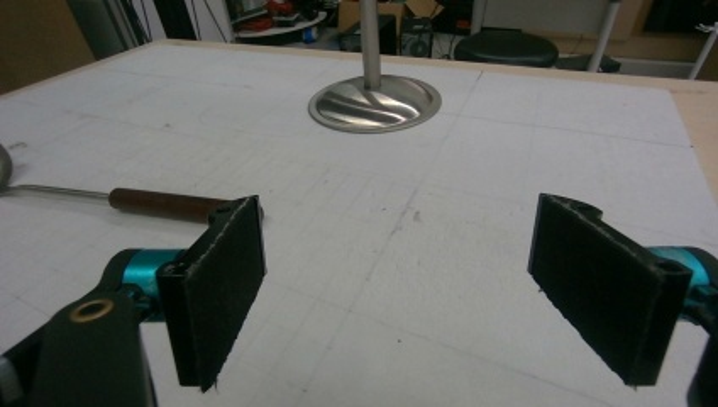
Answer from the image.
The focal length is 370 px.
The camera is 0.17 meters above the tabletop.
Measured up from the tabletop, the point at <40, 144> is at 0.00 meters.
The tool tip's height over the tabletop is 0.10 meters.
